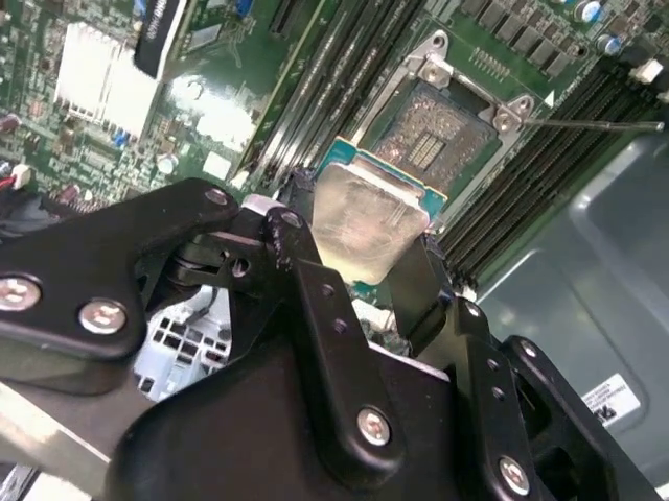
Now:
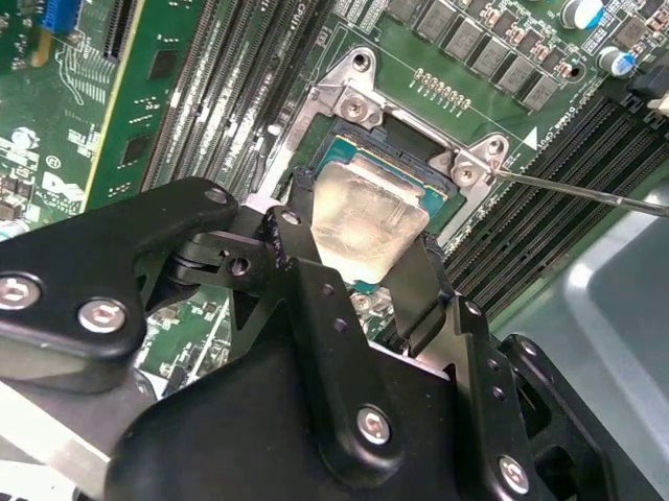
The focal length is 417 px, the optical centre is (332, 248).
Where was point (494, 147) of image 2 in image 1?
[524, 105]
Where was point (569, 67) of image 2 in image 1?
[577, 48]
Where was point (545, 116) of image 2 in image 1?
[560, 82]
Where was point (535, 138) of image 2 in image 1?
[552, 98]
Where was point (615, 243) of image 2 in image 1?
[607, 178]
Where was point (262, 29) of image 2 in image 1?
[376, 18]
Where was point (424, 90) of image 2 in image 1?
[479, 62]
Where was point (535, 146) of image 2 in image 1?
[552, 104]
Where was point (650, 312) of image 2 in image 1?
[629, 218]
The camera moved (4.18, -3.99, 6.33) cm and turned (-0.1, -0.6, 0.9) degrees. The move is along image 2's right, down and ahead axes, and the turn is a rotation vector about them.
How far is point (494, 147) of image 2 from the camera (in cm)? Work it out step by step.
Match in image 1: (524, 105)
Lens distortion: small
Without the rotation = (524, 105) rotated by (0.1, 0.6, -0.9) degrees = (527, 100)
Parallax in y = 100 − 147 = -47 px
Pixels from centre = 100 − 248 = -148 px
Depth = (focal length × move down − pixels from centre × move ahead) ÷ parallax = (417 × (-3.99) − (-148) × 6.33) ÷ (-47) = (-1663.83 − (-936.84)) ÷ (-47) = -726.99 ÷ (-47) = 15.5 cm
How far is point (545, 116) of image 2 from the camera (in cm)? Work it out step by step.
Match in image 1: (560, 82)
Lens distortion: small
Without the rotation = (560, 82) rotated by (0.1, 0.6, -0.9) degrees = (563, 77)
Parallax in y = 77 − 116 = -39 px
Pixels from centre = 77 − 248 = -171 px
Depth = (focal length × move down − pixels from centre × move ahead) ÷ parallax = (417 × (-3.99) − (-171) × 6.33) ÷ (-39) = (-1663.83 − (-1082.43)) ÷ (-39) = -581.4 ÷ (-39) = 14.9 cm
